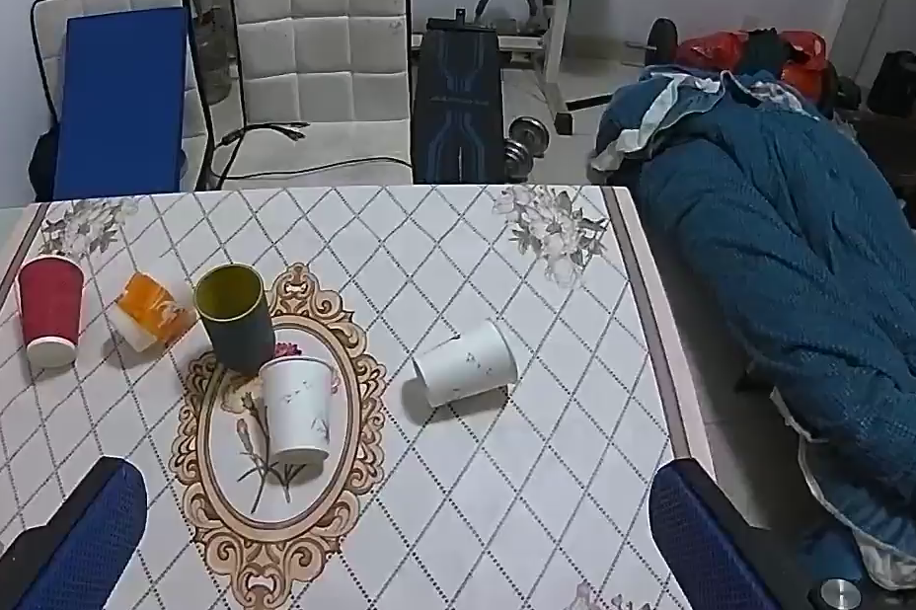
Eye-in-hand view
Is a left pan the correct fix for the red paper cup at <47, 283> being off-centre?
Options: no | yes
yes

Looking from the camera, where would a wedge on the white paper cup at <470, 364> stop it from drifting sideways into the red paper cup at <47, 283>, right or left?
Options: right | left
left

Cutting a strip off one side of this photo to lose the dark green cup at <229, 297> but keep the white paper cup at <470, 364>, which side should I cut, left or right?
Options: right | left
left

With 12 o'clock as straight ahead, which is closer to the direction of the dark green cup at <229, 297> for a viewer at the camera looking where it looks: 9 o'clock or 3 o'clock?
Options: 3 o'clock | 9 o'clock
9 o'clock

